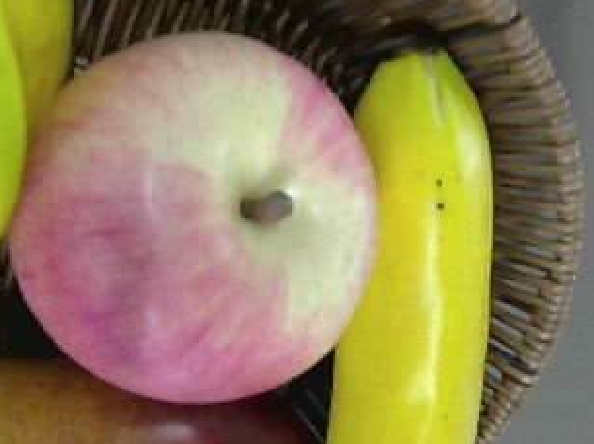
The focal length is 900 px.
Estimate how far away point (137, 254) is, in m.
0.171
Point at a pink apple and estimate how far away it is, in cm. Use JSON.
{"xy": [193, 230], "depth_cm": 17.1}
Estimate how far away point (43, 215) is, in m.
0.176
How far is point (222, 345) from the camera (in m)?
0.176
